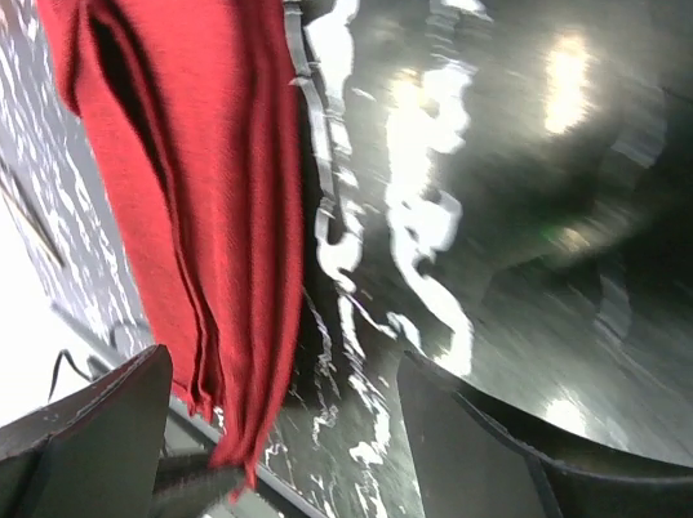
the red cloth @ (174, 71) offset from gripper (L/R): 4.1 centimeters left.
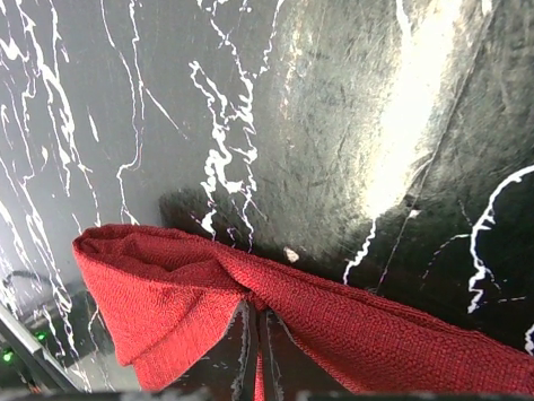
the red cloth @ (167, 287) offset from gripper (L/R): 3.0 centimeters left.
